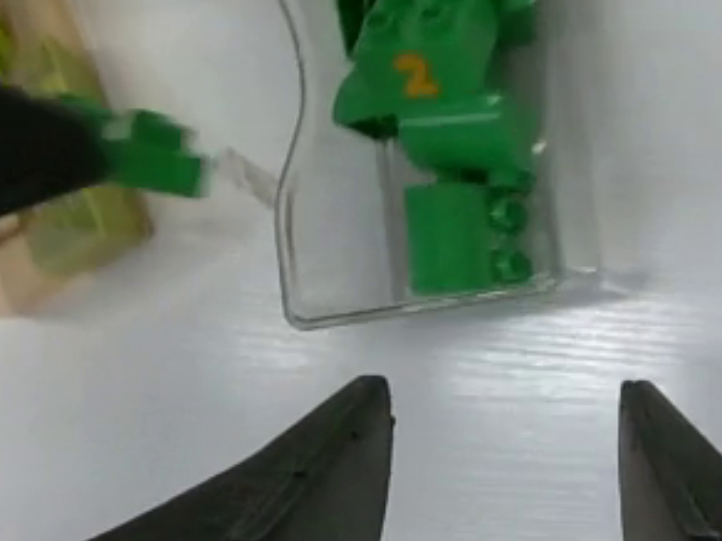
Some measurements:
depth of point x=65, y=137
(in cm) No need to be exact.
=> about 20 centimeters
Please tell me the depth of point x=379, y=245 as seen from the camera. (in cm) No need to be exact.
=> about 34 centimeters
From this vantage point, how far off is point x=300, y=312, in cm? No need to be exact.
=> about 35 centimeters
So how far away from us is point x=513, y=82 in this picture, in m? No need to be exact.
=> about 0.32 meters
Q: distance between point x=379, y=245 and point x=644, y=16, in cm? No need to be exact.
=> about 12 centimeters
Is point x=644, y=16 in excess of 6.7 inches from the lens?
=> yes
